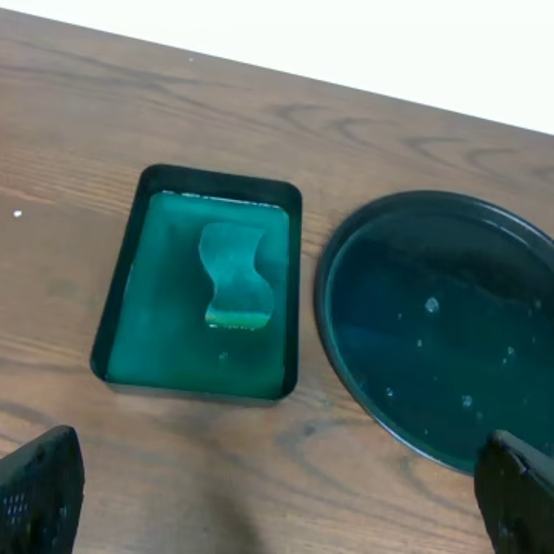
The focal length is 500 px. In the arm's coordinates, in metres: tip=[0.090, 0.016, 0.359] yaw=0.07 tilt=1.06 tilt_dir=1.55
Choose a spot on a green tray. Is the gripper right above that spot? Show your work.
Green tray: pixel (116, 331)
Going straight down, the gripper lands: below the image
Offset right in the image: about -0.101 m
Offset up in the image: about 0.205 m
Image right, in the arm's axes = (cos(yaw), sin(yaw)) = (cos(0.07), sin(0.07)) = (0.998, 0.070)
Image up, in the arm's axes = (-sin(yaw), cos(yaw)) = (-0.070, 0.998)
Move = offset right * image right + offset up * image up = -0.101 * (0.998, 0.070) + 0.205 * (-0.070, 0.998) = (-0.115, 0.198) m
Goal = tip + move = (0.090, 0.016) + (-0.115, 0.198) = (-0.025, 0.214) m
Distance to move = sqrt((-0.115)^2 + 0.198^2) = 0.229 m
Lined up (within 0.02 m)? 0.229 >= 0.02, so no
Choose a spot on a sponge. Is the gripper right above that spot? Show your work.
Sponge: pixel (236, 277)
Going straight down, the gripper lands: below the image
Offset right in the image: about 0.012 m
Offset up in the image: about 0.266 m
Image right, in the arm's axes = (cos(yaw), sin(yaw)) = (cos(0.07), sin(0.07)) = (0.998, 0.070)
Image up, in the arm's axes = (-sin(yaw), cos(yaw)) = (-0.070, 0.998)
Move = offset right * image right + offset up * image up = 0.012 * (0.998, 0.070) + 0.266 * (-0.070, 0.998) = (-0.007, 0.266) m
Goal = tip + move = (0.090, 0.016) + (-0.007, 0.266) = (0.083, 0.282) m
Distance to move = sqrt((-0.007)^2 + 0.266^2) = 0.266 m
Lined up (within 0.02 m)? 0.266 >= 0.02, so no
